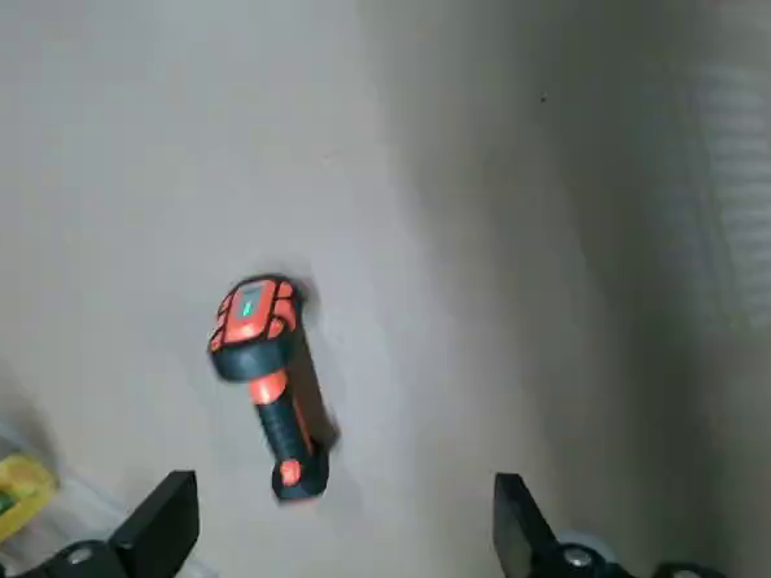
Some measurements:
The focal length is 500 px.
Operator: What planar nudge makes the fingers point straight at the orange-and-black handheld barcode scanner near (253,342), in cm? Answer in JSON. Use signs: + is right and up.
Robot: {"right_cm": -9.0, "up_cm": 0.2}
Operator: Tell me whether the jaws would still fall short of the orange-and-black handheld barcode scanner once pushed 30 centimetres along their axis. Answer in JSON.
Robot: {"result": false}
